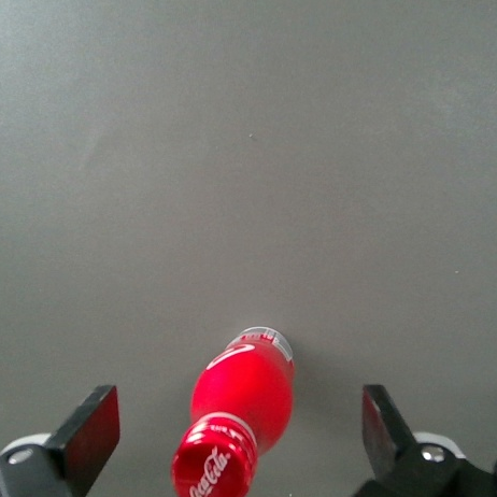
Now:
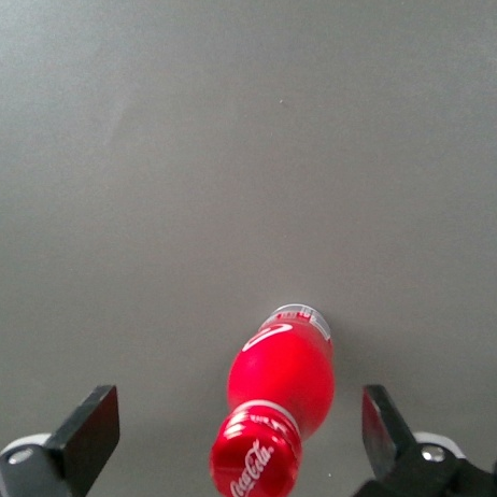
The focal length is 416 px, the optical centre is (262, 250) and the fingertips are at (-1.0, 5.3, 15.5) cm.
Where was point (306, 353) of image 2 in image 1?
[265, 371]
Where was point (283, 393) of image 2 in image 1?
[242, 406]
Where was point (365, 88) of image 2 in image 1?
[328, 127]
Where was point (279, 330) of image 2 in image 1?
[241, 350]
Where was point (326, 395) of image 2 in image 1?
[284, 411]
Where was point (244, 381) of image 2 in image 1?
[207, 396]
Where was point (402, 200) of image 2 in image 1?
[362, 230]
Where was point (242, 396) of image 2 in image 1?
[204, 409]
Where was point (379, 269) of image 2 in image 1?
[340, 294]
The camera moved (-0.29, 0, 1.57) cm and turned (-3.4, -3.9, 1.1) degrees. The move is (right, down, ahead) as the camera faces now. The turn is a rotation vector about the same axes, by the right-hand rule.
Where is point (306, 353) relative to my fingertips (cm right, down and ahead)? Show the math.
Match in image 1: (265, 371)
Lens distortion: small, but there's too little parallax to triangulate reliably
Depth ≈ 18.0 cm
Right of the camera = (x - centre x) × depth / focal length = (306 - 262) × 18.0 / 416 = 1.9 cm
Down from the camera = (y - centre y) × depth / focal length = (353 - 250) × 18.0 / 416 = 4.5 cm
From the fingertips = (right, down, depth) - fingertips = (1.9, 4.5, 18.0) - (-1.0, 5.3, 15.5) = (2.9, -0.8, 2.5) cm
Between the fingers? no
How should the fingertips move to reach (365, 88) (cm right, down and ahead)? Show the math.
Match in image 1: (328, 127)
Lens distortion: small
Corrected for the turn = (328, 127) rotated by (3.4, 3.9, -1.1) degrees = (356, 96)
Parallax in x = 356 - 365 = -9 px, too small to triangulate
Depth ≈ 30.3 cm
Right of the camera = (x - centre x) × depth / focal length = (365 - 262) × 30.3 / 416 = 7.5 cm
Down from the camera = (y - centre y) × depth / focal length = (88 - 250) × 30.3 / 416 = -11.8 cm
From the fingertips = (right, down, depth) - fingertips = (7.5, -11.8, 30.3) - (-1.0, 5.3, 15.5) = (8.5, -17.1, 14.8) cm
Between the fingers? no
